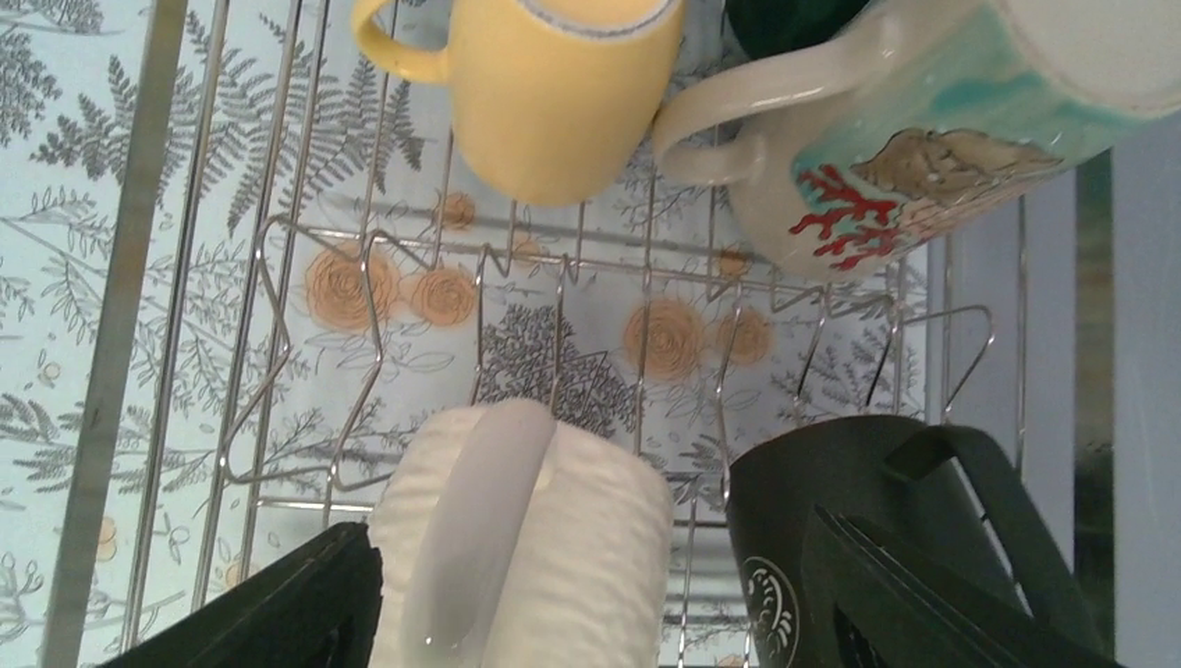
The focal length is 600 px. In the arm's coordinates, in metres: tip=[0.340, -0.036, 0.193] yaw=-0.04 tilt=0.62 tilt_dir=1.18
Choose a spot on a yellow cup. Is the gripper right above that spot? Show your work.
Yellow cup: at (554, 66)
Spot straight below the gripper: (552, 501)
Error right in the picture ≈ 0.000 m
Error up in the picture ≈ 0.120 m
Picture right, in the arm's axes = (cos(yaw), sin(yaw)) = (cos(-0.04), sin(-0.04)) = (0.999, -0.040)
Picture up, in the arm's axes = (-sin(yaw), cos(yaw)) = (0.040, 0.999)
Move = error right × picture right + error up × picture up = 0.000 × (0.999, -0.040) + 0.120 × (0.040, 0.999) = (0.005, 0.120) m
Target = tip + move = (0.340, -0.036) + (0.005, 0.120) = (0.345, 0.084) m
Distance to move = √(0.005² + 0.120²) = 0.120 m
Lined up (within 0.02 m)? 0.120 ≥ 0.02, so no
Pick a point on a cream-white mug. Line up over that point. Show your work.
Cream-white mug: at (961, 96)
Spot straight below the gripper: (552, 501)
Error right in the picture ≈ 0.106 m
Error up in the picture ≈ 0.105 m
Picture right, in the arm's axes = (cos(yaw), sin(yaw)) = (cos(-0.04), sin(-0.04)) = (0.999, -0.040)
Picture up, in the arm's axes = (-sin(yaw), cos(yaw)) = (0.040, 0.999)
Move = error right × picture right + error up × picture up = 0.106 × (0.999, -0.040) + 0.105 × (0.040, 0.999) = (0.110, 0.101) m
Target = tip + move = (0.340, -0.036) + (0.110, 0.101) = (0.450, 0.065) m
Distance to move = √(0.110² + 0.101²) = 0.149 m
Already lined up (within 0.02 m)? 0.149 ≥ 0.02, so no
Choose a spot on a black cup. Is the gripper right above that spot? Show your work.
Black cup: at (862, 466)
Spot straight below the gripper: (552, 501)
Error right in the picture ≈ 0.102 m
Error up in the picture ≈ 0.005 m
Picture right, in the arm's axes = (cos(yaw), sin(yaw)) = (cos(-0.04), sin(-0.04)) = (0.999, -0.040)
Picture up, in the arm's axes = (-sin(yaw), cos(yaw)) = (0.040, 0.999)
Move = error right × picture right + error up × picture up = 0.102 × (0.999, -0.040) + 0.005 × (0.040, 0.999) = (0.102, 0.001) m
Target = tip + move = (0.340, -0.036) + (0.102, 0.001) = (0.442, -0.035) m
Distance to move = √(0.102² + 0.001²) = 0.102 m
Lined up (within 0.02 m)? 0.102 ≥ 0.02, so no
